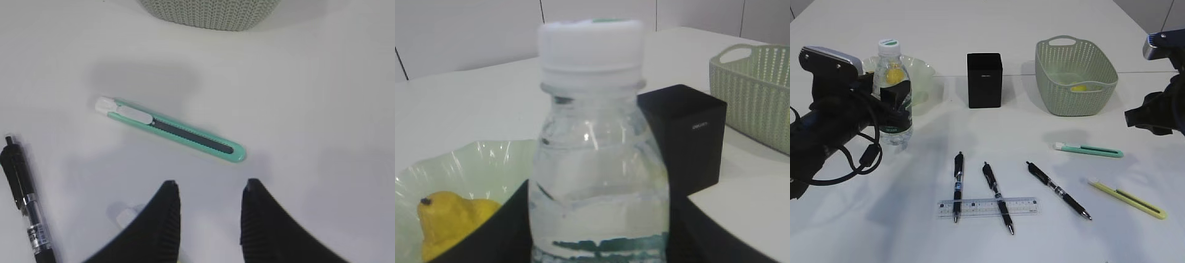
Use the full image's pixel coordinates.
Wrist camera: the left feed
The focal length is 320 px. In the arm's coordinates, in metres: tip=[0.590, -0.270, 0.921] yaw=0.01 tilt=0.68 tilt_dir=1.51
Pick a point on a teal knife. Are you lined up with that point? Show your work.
Teal knife: at (171, 130)
Where the gripper would land if lowered vertically: (195, 196)
Gap right in the image ~ -0.019 m
Gap up in the image ~ 0.053 m
Image right, in the arm's axes = (cos(yaw), sin(yaw)) = (cos(0.01), sin(0.01)) = (1.000, 0.010)
Image up, in the arm's axes = (-sin(yaw), cos(yaw)) = (-0.010, 1.000)
Move = gap right * image right + gap up * image up = -0.019 * (1.000, 0.010) + 0.053 * (-0.010, 1.000) = (-0.020, 0.053) m
New position = tip + move = (0.590, -0.270) + (-0.020, 0.053) = (0.570, -0.217) m
Length of the move = sqrt((-0.020)**2 + 0.053**2) = 0.057 m
Lined up (within 0.02 m)? 0.057 >= 0.02, so no
